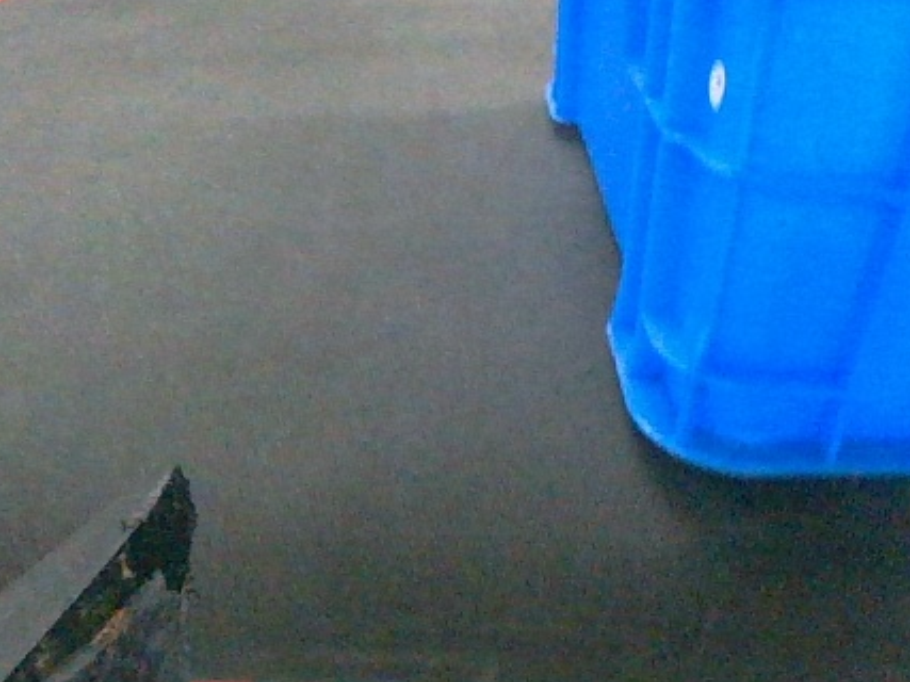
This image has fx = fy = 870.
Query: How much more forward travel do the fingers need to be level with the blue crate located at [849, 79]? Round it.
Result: 11 cm.
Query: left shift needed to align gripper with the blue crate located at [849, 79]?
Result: No.
